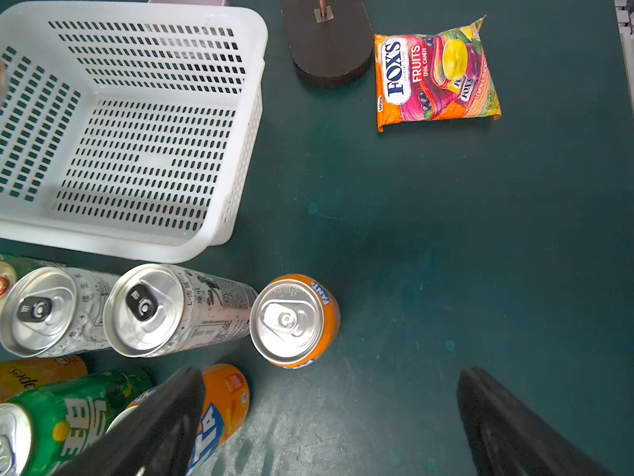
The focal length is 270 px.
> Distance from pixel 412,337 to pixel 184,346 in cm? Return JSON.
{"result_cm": 22.3}
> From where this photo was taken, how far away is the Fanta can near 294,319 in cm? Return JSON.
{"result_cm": 20.2}
